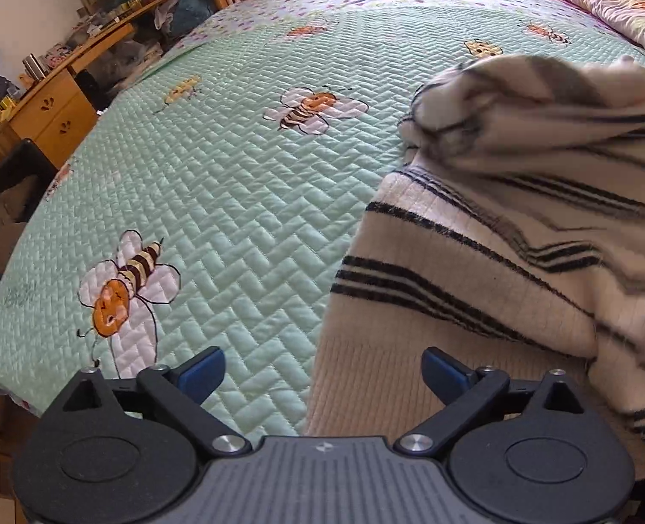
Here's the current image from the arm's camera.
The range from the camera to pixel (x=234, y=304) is 0.25 m.
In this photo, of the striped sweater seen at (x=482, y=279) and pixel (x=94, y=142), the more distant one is pixel (x=94, y=142).
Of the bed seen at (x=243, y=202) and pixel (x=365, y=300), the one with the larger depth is the bed seen at (x=243, y=202).
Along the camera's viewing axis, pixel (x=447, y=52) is 0.42 m out.
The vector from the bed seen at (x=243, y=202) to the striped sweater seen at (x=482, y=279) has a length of 0.23 m.
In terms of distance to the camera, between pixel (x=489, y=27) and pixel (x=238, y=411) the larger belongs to pixel (x=489, y=27).
